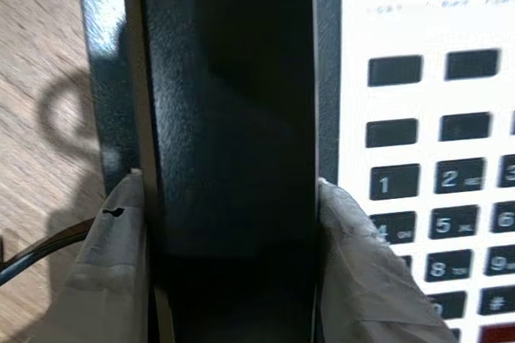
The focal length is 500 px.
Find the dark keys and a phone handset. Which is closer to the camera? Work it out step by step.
Dark keys: pixel (461, 178), depth ≈ 15.6 cm
Phone handset: pixel (227, 109), depth ≈ 11.0 cm
Depths: 11.0 < 15.6
Answer: phone handset
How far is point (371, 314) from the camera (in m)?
0.096
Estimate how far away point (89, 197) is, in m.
0.200
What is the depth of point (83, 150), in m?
0.196
